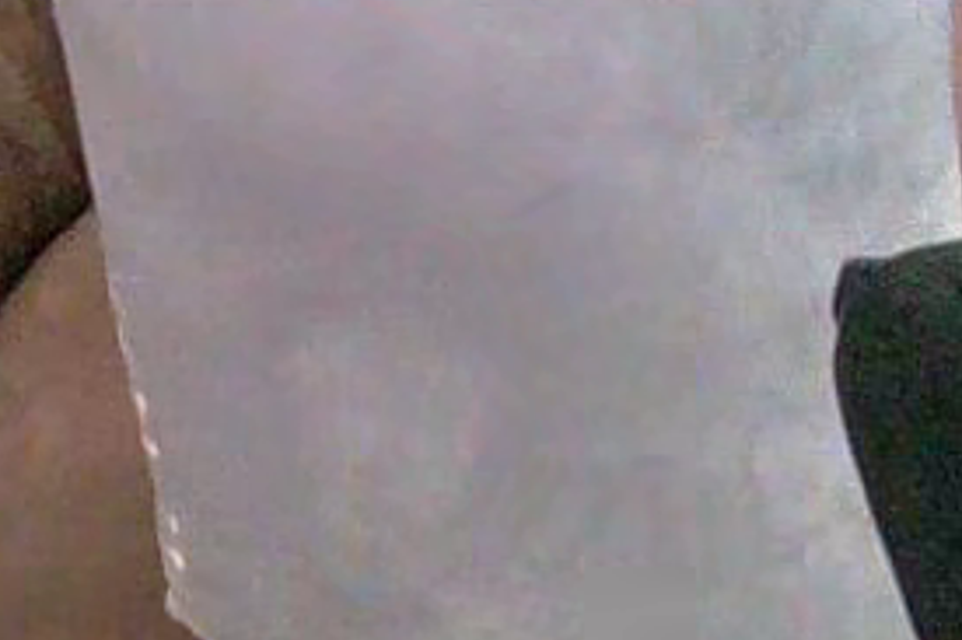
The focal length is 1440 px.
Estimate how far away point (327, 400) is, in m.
0.38
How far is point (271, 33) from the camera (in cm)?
33.3
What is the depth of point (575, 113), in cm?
30.7
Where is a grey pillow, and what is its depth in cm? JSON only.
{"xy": [529, 36], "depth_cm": 30.4}
